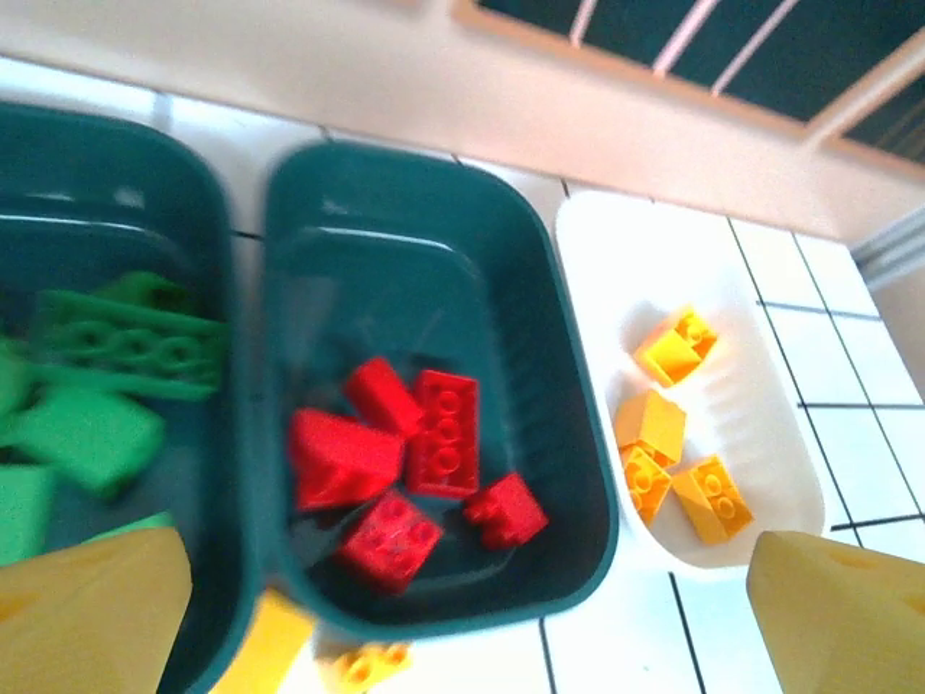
Is the gripper currently to the right of the red legos near 440,434, so that it must move left?
Answer:
yes
What distance along the pointing axis separates the jaws from the red legos near 440,434 (m)?
Answer:
0.182
